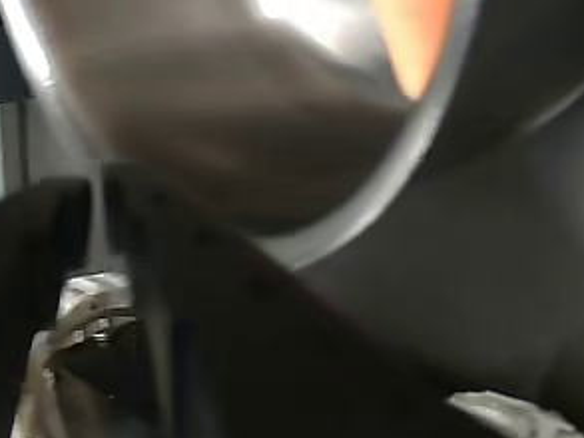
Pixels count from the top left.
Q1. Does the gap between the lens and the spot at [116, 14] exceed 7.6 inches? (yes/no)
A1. yes

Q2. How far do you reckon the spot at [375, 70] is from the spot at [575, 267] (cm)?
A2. ~9.1 centimeters

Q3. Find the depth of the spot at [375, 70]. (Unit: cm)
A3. ~28.0 centimeters

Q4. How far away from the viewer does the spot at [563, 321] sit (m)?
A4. ~0.259 meters

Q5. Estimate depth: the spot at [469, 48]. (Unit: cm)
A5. ~13.6 centimeters

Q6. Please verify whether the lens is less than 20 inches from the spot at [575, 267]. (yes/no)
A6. yes

